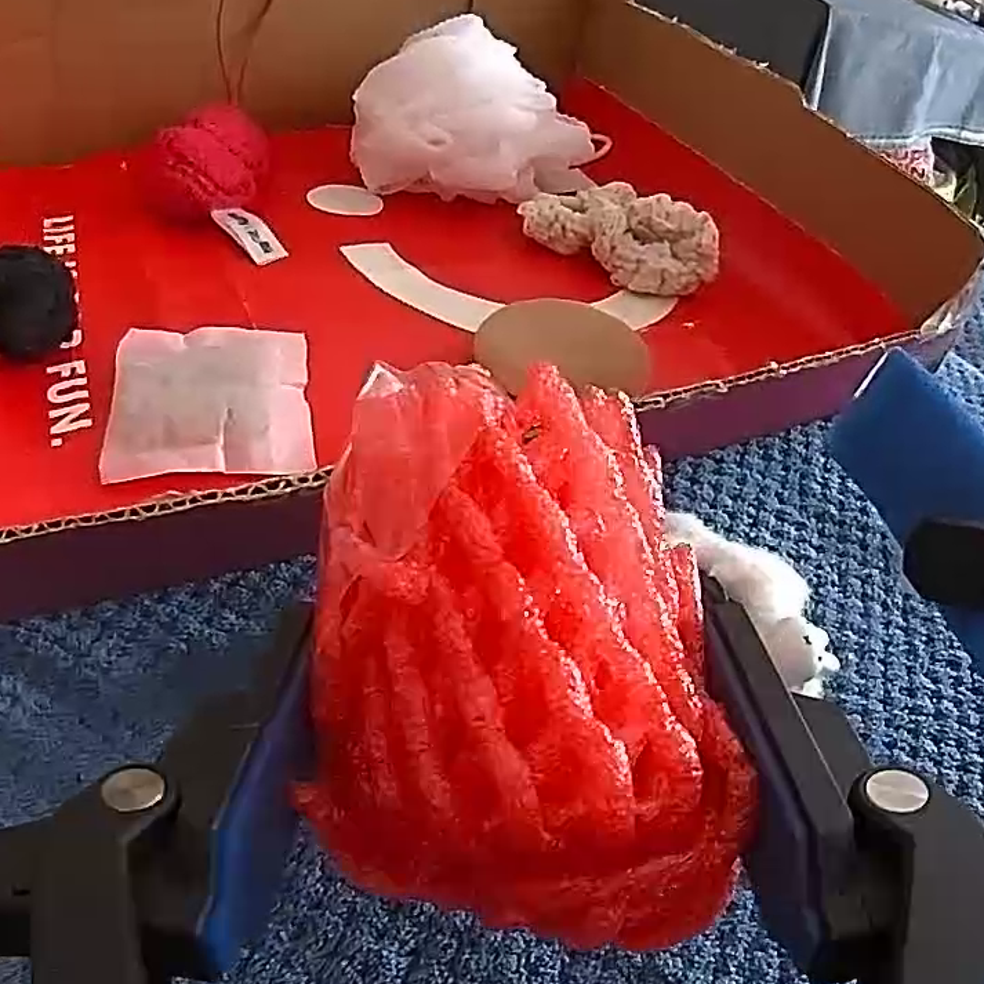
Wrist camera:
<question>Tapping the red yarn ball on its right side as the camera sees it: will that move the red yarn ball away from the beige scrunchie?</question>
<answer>Yes.</answer>
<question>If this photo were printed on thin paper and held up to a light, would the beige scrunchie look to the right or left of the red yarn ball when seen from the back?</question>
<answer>Left.</answer>
